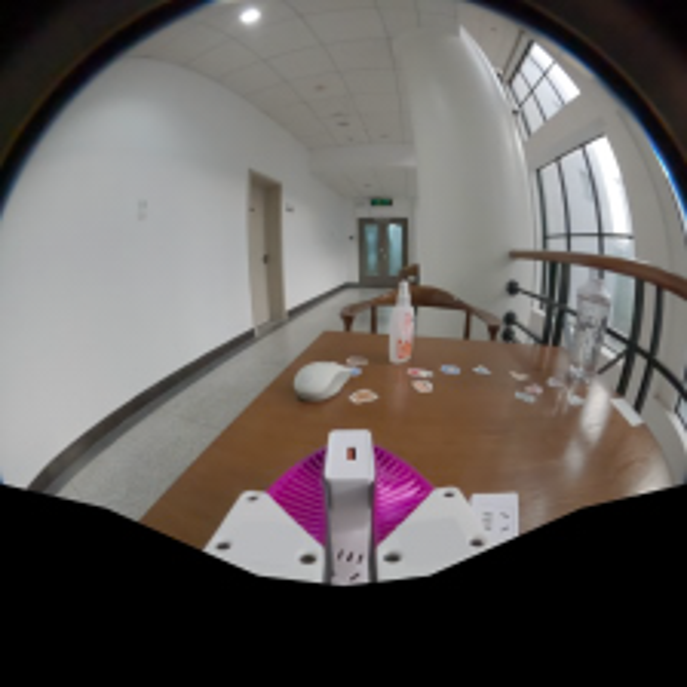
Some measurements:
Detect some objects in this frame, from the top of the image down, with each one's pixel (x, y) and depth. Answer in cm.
1. wooden chair: [421, 295]; 115.7 cm
2. white spray bottle: [403, 311]; 47.2 cm
3. white computer mouse: [317, 381]; 37.8 cm
4. small sticker: [363, 397]; 39.0 cm

